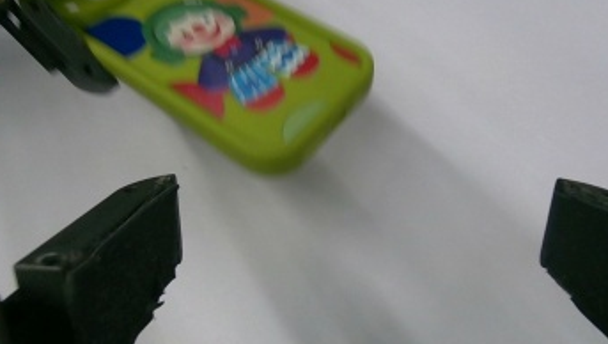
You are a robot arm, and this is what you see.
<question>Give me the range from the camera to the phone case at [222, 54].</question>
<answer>159 millimeters</answer>
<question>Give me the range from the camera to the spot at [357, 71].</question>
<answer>154 millimeters</answer>
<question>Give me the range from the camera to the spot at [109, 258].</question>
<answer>63 millimeters</answer>
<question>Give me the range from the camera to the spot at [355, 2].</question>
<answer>290 millimeters</answer>
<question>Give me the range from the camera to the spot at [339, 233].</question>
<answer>198 millimeters</answer>
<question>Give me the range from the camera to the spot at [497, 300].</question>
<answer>172 millimeters</answer>
